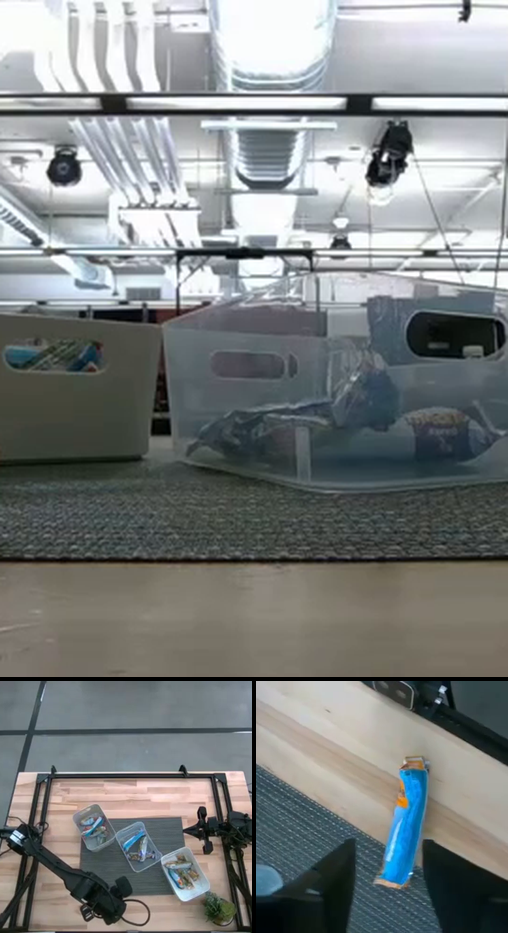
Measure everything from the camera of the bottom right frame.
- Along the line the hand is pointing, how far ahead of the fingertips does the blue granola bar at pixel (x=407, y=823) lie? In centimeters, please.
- Roughly 9.5 cm ahead of the tips.
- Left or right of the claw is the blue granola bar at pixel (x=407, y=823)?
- That's right.
